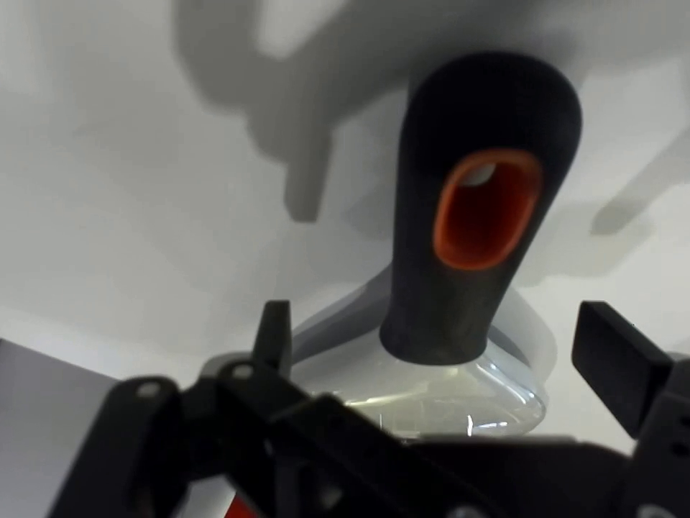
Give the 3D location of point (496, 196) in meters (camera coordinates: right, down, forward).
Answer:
(0.036, -0.015, 0.128)

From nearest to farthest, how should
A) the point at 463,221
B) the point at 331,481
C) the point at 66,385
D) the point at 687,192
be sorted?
the point at 331,481 → the point at 463,221 → the point at 687,192 → the point at 66,385

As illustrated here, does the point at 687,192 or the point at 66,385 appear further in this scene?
the point at 66,385

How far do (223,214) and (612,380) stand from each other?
4.72 inches

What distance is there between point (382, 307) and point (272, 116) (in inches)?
3.93

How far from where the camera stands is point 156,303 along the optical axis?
0.218 meters

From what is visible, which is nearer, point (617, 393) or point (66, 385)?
point (617, 393)

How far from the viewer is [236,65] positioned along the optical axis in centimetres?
11.7

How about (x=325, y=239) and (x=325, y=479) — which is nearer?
(x=325, y=479)

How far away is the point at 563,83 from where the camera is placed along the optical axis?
10.8 cm

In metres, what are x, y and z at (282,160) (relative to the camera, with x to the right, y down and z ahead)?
(-0.017, -0.027, 0.143)

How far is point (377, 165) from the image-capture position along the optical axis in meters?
0.145

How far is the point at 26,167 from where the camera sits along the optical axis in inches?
5.76

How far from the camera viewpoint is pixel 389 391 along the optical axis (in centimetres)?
20.5

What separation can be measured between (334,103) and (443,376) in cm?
10.9

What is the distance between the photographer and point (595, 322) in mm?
148

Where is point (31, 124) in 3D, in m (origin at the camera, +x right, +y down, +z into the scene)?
(-0.079, -0.034, 0.132)

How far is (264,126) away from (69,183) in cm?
6.4

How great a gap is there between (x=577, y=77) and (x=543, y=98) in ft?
0.071

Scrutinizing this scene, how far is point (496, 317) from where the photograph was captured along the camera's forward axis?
22.3cm

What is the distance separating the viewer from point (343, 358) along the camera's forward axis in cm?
21.1

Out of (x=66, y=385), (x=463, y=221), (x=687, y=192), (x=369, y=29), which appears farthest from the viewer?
(x=66, y=385)
